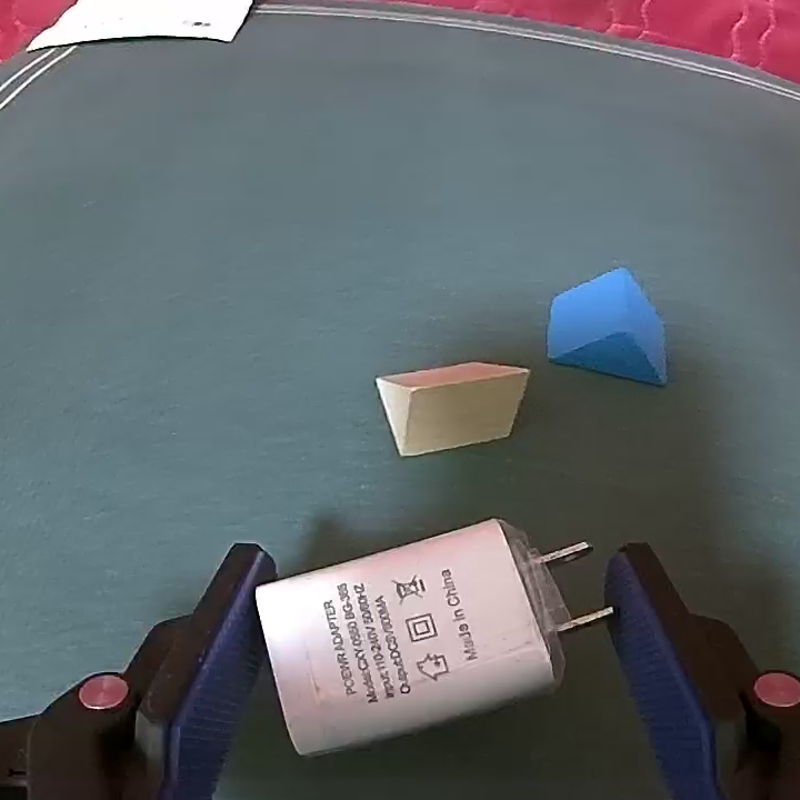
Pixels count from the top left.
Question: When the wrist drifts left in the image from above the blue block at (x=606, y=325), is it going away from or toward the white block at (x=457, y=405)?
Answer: toward

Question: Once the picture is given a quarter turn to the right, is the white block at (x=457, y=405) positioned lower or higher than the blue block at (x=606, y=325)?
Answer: higher

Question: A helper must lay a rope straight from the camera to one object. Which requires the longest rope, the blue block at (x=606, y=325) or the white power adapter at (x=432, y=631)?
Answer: the blue block

